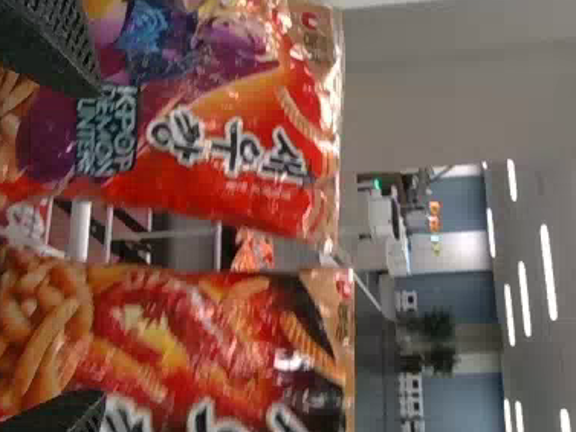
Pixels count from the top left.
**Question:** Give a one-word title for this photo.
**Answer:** Snacks

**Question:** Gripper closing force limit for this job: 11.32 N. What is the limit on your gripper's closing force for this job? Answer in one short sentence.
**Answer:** My gripper's closing force is limited to 11.32 N.

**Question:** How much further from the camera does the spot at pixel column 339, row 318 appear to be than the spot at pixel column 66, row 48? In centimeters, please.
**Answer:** The spot at pixel column 339, row 318 is farther by 17.4 cm.

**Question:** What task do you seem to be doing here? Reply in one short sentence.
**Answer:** I seem to be handling or reaching for bags of snacks.

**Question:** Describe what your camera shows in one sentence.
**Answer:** Two shiny, mostly red snack bags with Korean lettering fill the left side of a sideways view, with a large room and bright ceiling lights behind them.

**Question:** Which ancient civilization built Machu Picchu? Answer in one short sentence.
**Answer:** Machu Picchu was built by the Inca civilization in the 15th century.

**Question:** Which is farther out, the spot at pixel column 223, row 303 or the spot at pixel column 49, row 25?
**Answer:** Farther: the spot at pixel column 223, row 303

